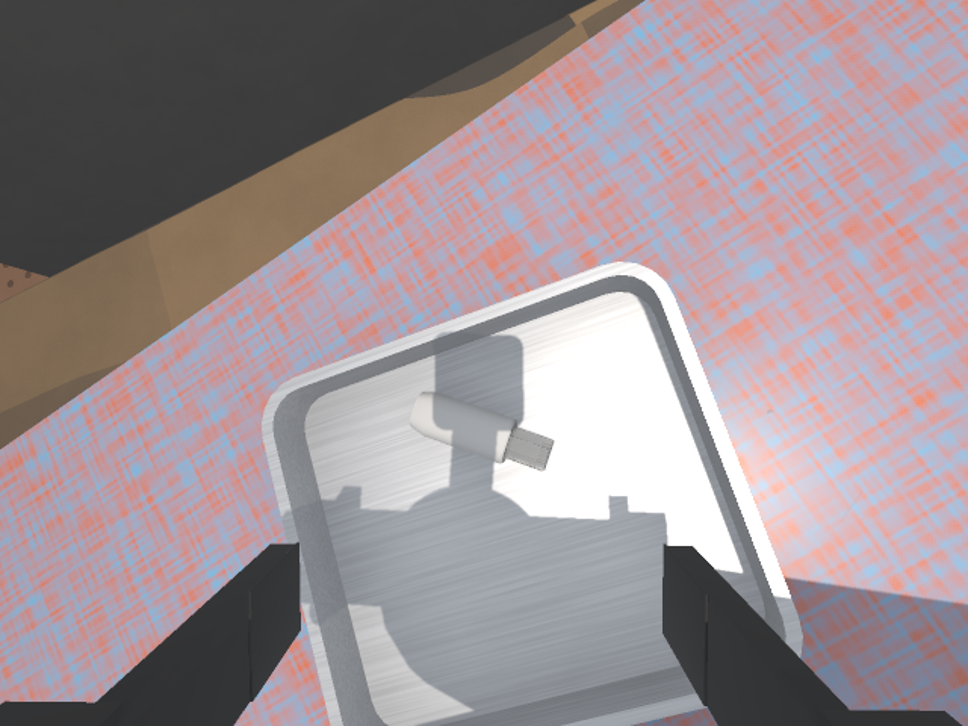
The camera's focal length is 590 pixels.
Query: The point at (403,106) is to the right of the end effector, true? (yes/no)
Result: no
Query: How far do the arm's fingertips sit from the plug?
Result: About 7.5 cm.
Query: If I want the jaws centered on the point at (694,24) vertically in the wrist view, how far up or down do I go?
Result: Looks like 18.3 cm up.
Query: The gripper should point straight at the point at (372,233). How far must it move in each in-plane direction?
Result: 4.8 cm left and 10.5 cm up.
